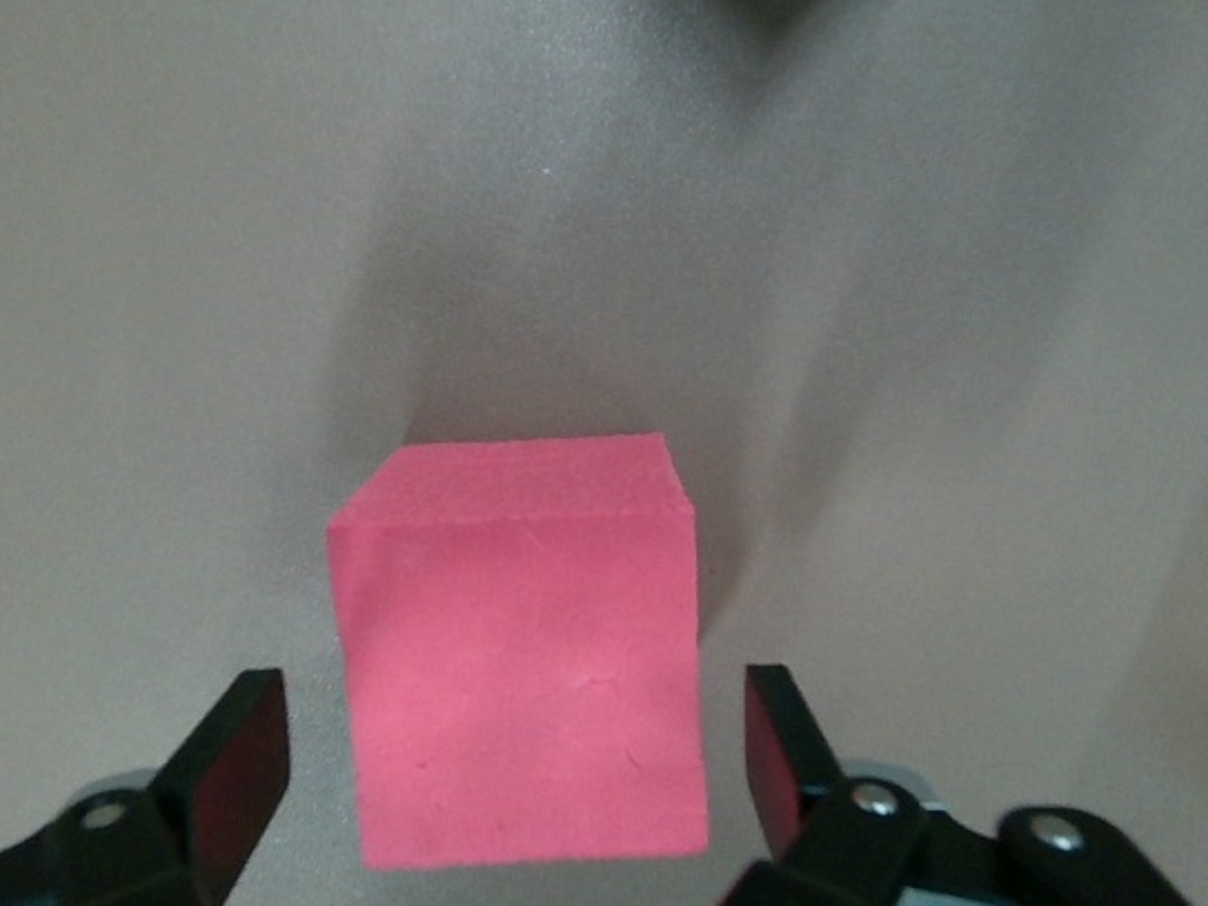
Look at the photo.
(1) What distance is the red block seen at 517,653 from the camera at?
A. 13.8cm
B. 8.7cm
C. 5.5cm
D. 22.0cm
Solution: A.
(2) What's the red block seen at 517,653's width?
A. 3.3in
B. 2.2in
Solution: B.
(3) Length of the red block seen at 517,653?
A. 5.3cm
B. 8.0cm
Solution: B.
